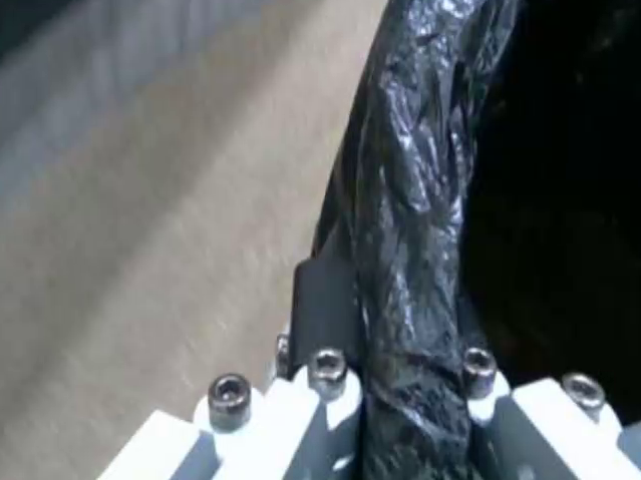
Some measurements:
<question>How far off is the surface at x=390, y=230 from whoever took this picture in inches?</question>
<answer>4.1 inches</answer>
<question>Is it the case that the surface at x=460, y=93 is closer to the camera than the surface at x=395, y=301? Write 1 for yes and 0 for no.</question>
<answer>0</answer>
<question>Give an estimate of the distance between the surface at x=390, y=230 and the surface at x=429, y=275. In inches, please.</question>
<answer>0.4 inches</answer>
